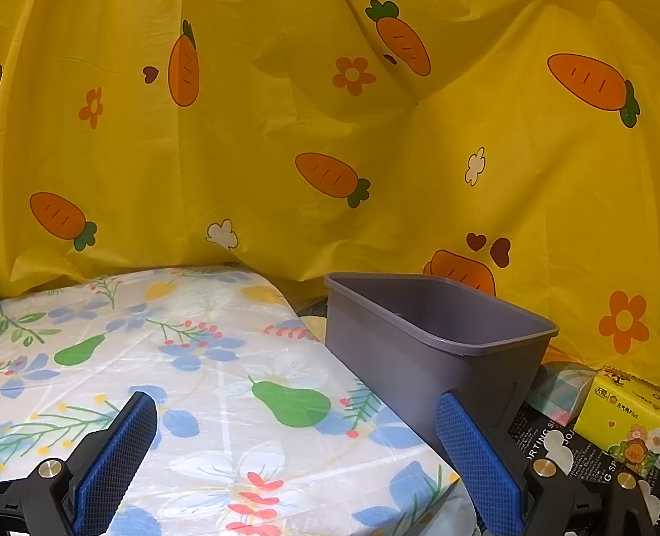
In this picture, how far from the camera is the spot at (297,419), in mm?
283 millimetres
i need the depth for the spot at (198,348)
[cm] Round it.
39 centimetres
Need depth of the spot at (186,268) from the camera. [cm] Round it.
62 centimetres
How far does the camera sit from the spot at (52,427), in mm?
213 millimetres
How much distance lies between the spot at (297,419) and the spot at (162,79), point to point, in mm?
538 millimetres
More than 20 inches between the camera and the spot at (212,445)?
No
